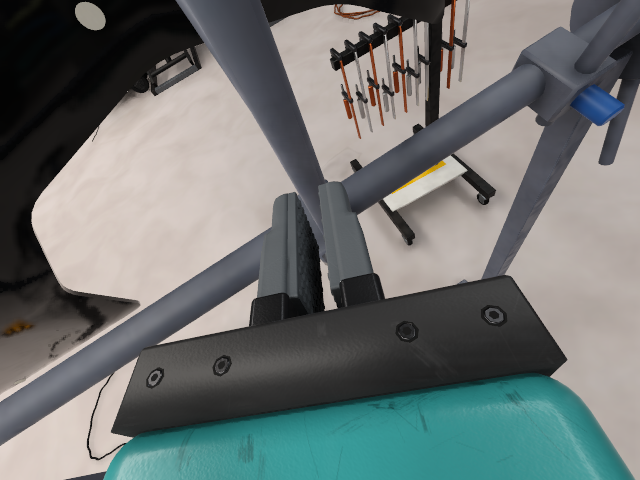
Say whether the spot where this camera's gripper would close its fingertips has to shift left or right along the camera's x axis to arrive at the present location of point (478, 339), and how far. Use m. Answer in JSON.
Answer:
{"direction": "right", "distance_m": 0.032}

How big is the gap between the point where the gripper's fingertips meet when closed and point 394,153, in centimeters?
19.1

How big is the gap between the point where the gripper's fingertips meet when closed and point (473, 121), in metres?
0.244

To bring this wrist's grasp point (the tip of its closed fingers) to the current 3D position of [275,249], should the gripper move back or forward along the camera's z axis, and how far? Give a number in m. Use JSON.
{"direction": "back", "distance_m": 0.035}

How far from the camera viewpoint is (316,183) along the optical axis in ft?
0.557

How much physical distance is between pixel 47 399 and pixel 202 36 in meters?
0.371

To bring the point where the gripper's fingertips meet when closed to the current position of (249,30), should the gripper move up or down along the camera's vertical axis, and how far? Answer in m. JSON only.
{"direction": "up", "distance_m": 0.053}

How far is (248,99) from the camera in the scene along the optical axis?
10.6cm

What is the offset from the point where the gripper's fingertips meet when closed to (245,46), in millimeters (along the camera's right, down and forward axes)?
(-22, -50, -45)

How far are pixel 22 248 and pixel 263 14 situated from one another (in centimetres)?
51.4

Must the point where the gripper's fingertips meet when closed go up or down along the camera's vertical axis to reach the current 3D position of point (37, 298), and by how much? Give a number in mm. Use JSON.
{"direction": "down", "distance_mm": 110}

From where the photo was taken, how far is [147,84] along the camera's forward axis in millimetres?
3388

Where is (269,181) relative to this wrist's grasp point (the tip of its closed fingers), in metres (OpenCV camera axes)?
(-0.343, -0.389, 1.777)

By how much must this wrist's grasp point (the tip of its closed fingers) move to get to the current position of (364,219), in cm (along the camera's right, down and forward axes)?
(24.1, -10.1, 138.1)

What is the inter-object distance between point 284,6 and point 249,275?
0.317m

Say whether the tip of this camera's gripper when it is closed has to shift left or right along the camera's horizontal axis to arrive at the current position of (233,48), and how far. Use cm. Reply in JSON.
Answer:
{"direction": "left", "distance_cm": 2.6}

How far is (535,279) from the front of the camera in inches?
43.89

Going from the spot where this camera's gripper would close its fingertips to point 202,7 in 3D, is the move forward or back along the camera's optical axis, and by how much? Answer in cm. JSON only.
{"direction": "back", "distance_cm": 5.5}

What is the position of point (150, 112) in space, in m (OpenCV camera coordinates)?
(-1.877, -1.412, 3.102)

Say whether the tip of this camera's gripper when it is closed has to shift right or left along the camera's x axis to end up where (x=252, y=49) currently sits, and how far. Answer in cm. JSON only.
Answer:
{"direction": "left", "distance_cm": 2.0}
